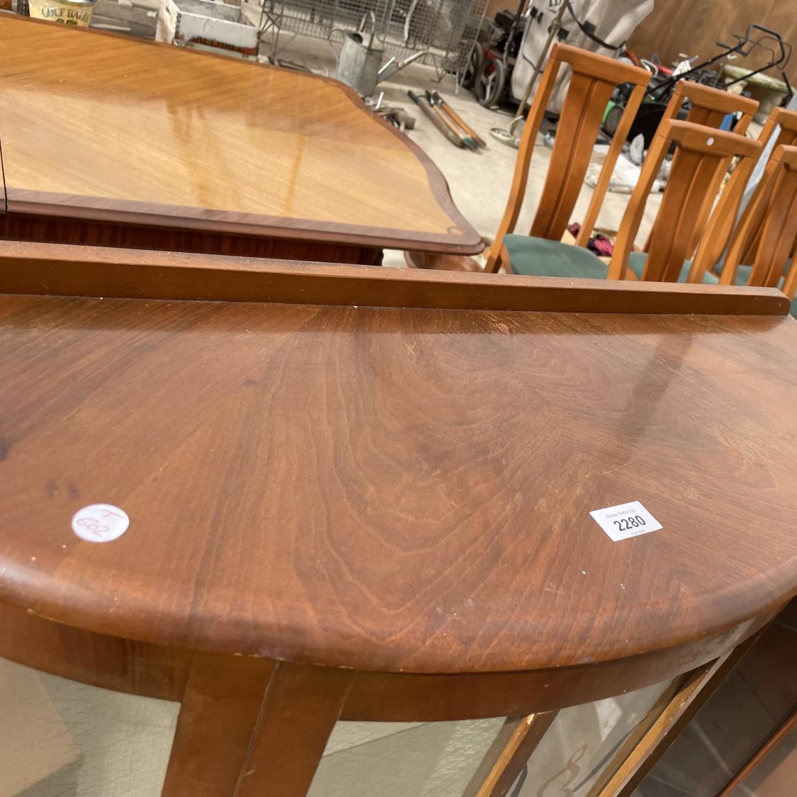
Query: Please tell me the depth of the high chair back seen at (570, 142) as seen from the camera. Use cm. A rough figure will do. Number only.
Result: 249
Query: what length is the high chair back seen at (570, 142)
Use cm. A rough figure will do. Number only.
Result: 59
